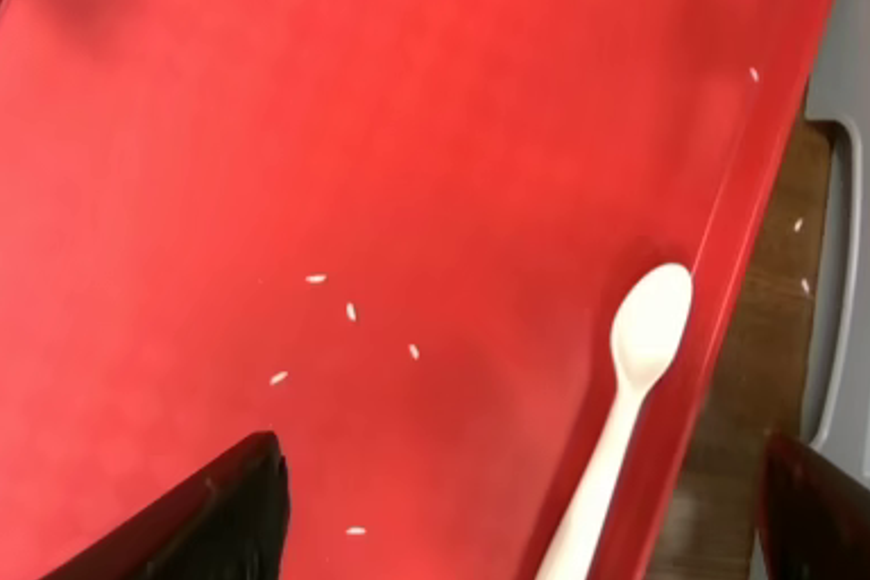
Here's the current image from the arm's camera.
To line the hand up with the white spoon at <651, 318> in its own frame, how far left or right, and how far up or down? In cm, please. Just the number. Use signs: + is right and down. 5.1, 10.2
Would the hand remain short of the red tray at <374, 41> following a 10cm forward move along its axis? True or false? True
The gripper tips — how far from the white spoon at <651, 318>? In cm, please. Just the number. 21.6
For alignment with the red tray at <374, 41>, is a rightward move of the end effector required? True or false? False
